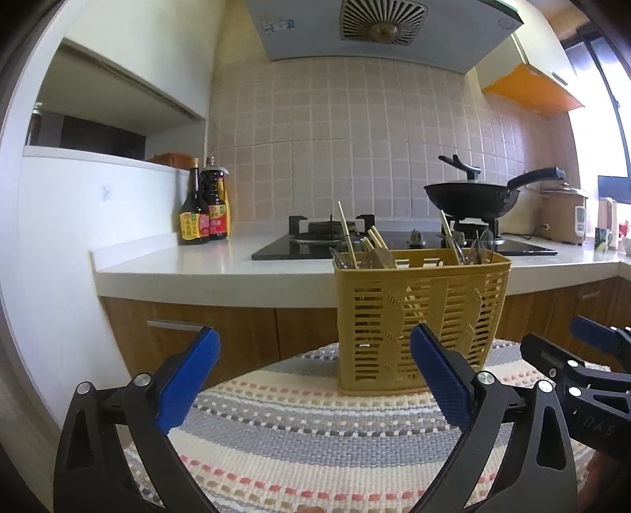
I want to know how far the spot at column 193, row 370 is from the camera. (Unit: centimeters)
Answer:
8.4
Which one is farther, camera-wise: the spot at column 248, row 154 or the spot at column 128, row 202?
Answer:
spot at column 248, row 154
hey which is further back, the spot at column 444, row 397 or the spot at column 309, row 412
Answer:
spot at column 309, row 412
